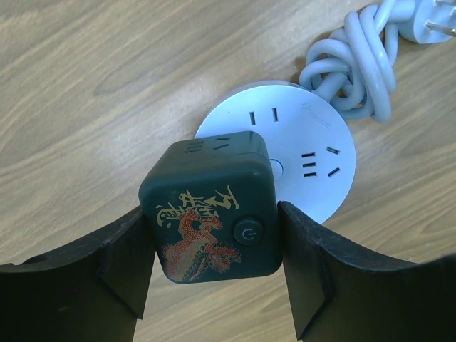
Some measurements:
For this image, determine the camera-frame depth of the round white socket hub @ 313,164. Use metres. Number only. 0.17
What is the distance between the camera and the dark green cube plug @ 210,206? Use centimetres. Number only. 11
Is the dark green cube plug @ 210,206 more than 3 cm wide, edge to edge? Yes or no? yes
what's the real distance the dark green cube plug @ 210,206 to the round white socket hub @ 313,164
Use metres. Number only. 0.08
